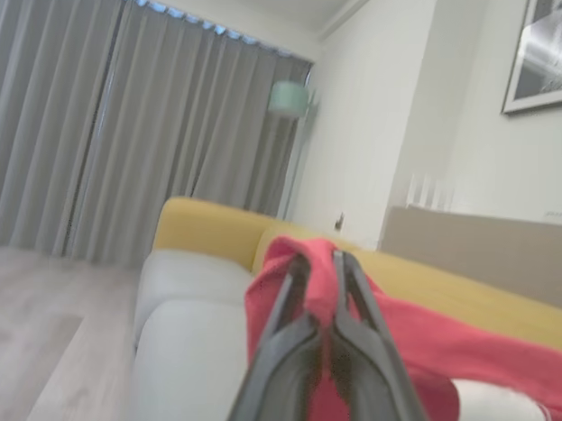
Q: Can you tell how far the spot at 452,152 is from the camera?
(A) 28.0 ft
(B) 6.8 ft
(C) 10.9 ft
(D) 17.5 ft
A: (B)
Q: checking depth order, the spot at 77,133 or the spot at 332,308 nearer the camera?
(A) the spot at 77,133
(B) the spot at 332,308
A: (B)
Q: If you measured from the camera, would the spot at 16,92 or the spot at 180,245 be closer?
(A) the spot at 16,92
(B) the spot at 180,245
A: (B)
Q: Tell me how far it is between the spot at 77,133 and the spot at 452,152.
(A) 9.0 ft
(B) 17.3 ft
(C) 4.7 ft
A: (A)
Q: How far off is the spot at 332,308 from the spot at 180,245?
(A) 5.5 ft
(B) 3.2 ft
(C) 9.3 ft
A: (C)
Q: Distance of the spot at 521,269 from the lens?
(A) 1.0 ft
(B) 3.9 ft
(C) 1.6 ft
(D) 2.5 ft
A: (B)
